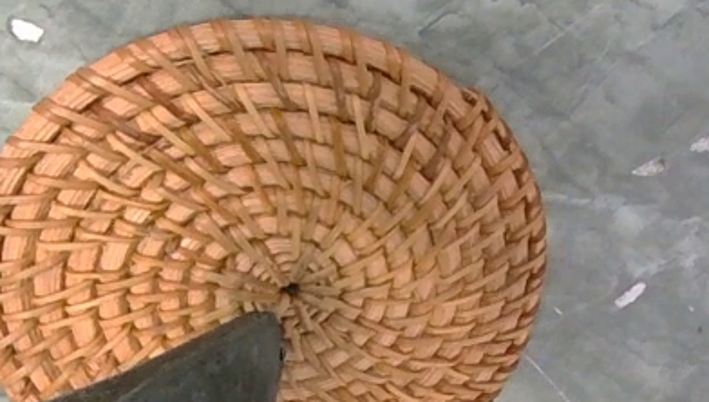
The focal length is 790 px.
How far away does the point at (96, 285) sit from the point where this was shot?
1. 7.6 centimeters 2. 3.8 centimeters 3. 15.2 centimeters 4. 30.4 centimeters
3.
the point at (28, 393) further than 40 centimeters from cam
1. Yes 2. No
2.
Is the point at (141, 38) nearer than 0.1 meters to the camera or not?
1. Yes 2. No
2.
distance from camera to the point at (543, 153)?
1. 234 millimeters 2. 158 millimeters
2.
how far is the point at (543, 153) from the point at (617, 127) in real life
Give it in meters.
0.017 meters
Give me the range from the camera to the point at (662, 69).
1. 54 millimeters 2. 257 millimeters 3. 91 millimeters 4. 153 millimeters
4.
